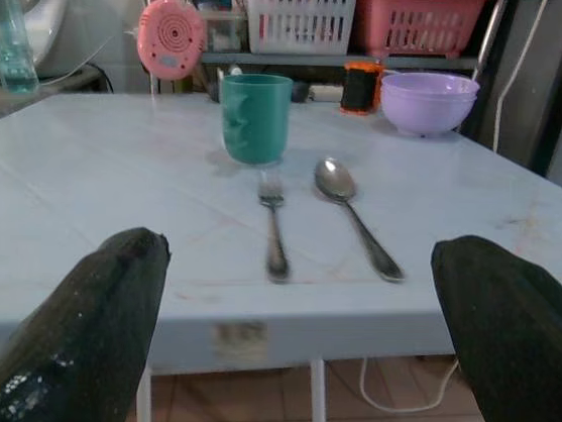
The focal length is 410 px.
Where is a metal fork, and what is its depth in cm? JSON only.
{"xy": [274, 233], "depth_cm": 31.8}
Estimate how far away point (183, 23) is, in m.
0.75
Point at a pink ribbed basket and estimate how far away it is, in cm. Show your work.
Pixel: (418, 23)
Opposite edges: (359, 25), (475, 25)
Span in pixels = 475 - 359 = 116 px
True span ~ 23.5 cm
Depth = focal length * true span / span in pixels = 410 * 23.5 / 116 = 83.1 cm
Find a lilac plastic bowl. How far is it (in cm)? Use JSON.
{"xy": [428, 102], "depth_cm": 55.1}
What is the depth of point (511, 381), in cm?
7.0
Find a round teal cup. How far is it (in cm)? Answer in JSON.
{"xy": [254, 116], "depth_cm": 41.0}
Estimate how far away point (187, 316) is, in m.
0.23
